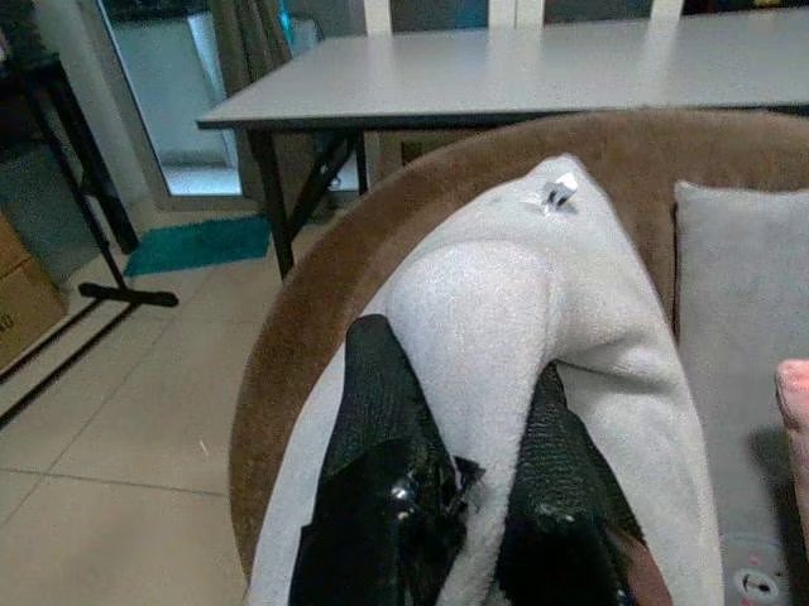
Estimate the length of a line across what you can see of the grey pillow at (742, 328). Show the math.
Real size ≈ 31.1 cm
Endpoints: (742, 190), (742, 556)
Size in the image = 556 - 190 = 366 px
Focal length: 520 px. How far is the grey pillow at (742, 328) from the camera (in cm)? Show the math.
Depth = focal length × real size / size in the image = 520 × 31.1 / 366 = 44.2 cm
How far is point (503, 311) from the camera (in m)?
0.06
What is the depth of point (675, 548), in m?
0.09
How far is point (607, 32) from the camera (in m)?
0.99
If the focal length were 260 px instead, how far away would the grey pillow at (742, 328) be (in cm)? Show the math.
Depth = focal length × real size / size in the image = 260 × 31.1 / 366 = 22.1 cm
